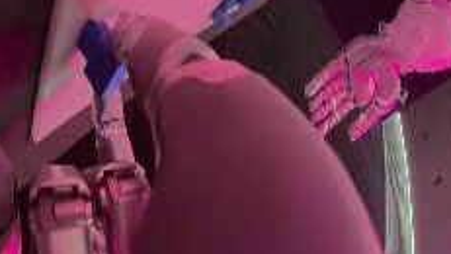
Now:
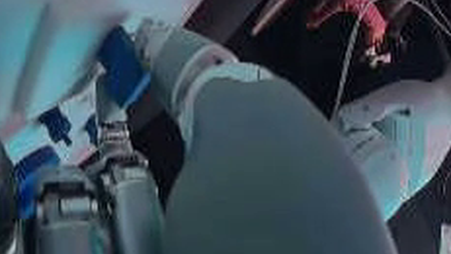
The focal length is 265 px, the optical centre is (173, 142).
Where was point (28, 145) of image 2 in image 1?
out of view
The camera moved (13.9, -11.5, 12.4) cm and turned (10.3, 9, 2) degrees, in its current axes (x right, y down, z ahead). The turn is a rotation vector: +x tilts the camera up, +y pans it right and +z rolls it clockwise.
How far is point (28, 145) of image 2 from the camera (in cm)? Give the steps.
Same point in image 1: out of view, so can't triangulate
Depth by eye ≈ 14.9 cm
